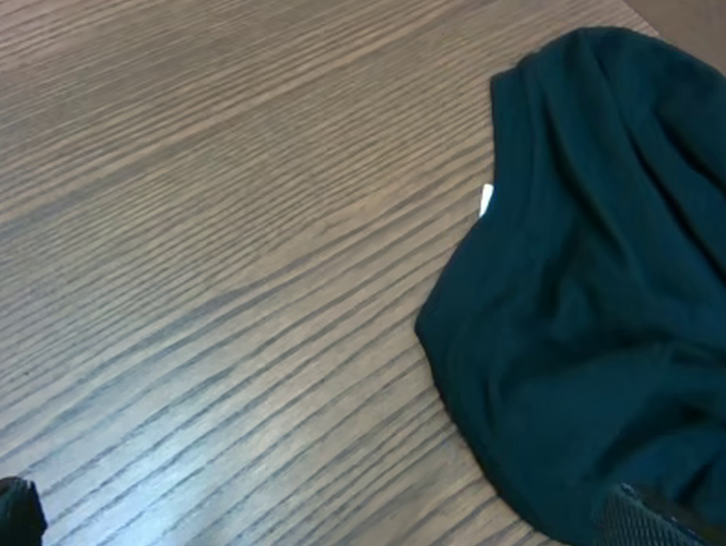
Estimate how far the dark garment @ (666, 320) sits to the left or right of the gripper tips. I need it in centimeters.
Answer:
15.9 cm to the right
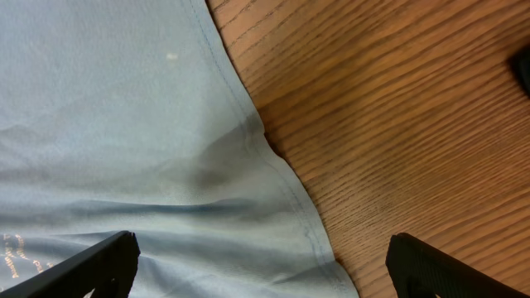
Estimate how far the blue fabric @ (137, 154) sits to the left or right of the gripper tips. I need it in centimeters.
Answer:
9.7 cm to the left
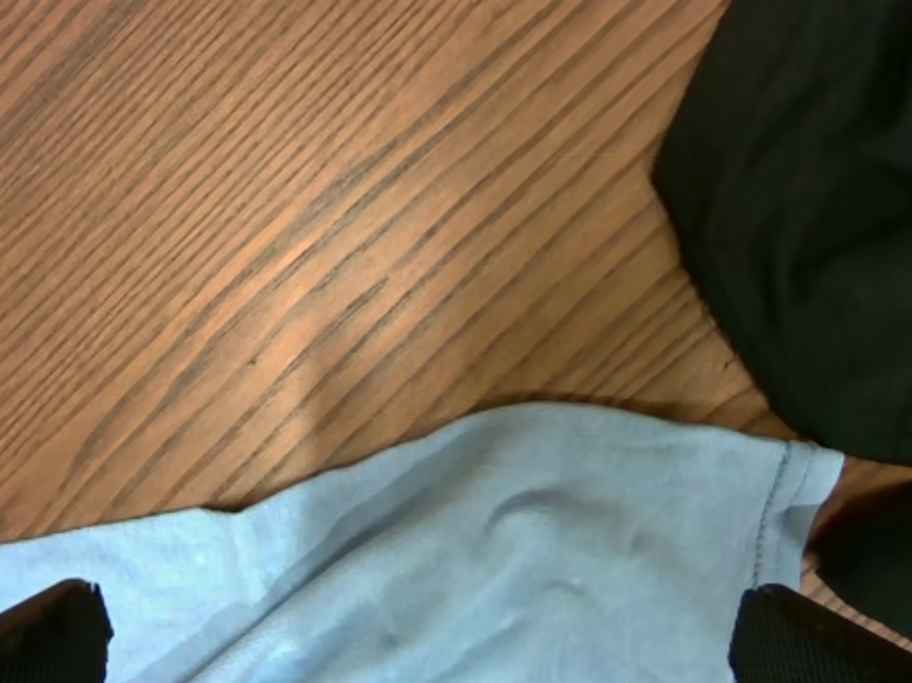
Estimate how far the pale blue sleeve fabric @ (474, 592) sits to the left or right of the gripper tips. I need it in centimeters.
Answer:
1.7 cm to the right
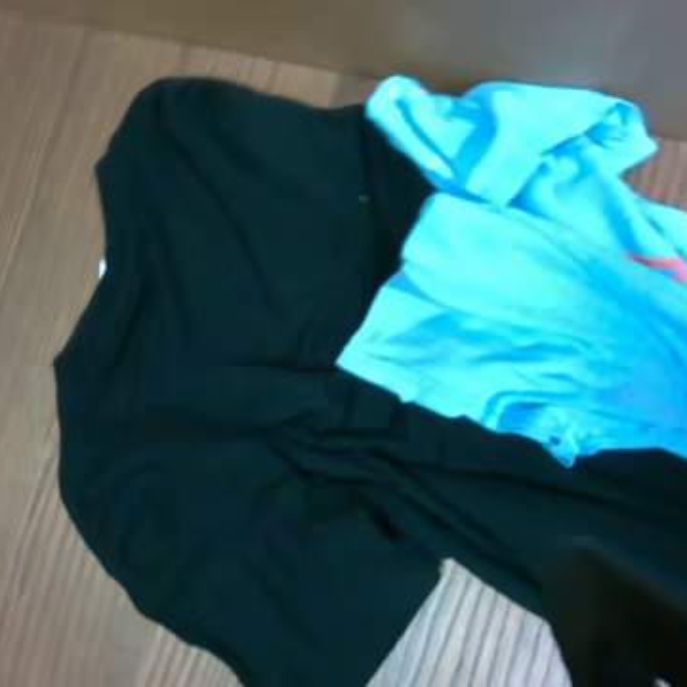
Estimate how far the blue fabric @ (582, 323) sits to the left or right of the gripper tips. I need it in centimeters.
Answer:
18.4 cm to the right
